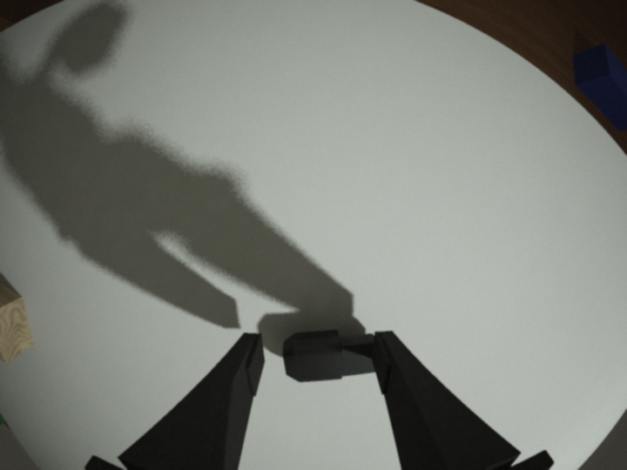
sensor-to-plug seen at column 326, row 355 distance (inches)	4.4
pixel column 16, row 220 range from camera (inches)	4.6
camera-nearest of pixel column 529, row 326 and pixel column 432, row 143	pixel column 432, row 143
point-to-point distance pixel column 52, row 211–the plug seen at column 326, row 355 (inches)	7.5
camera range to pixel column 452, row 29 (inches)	4.0
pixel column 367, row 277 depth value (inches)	4.9
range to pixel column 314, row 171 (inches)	4.6
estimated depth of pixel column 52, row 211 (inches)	4.6
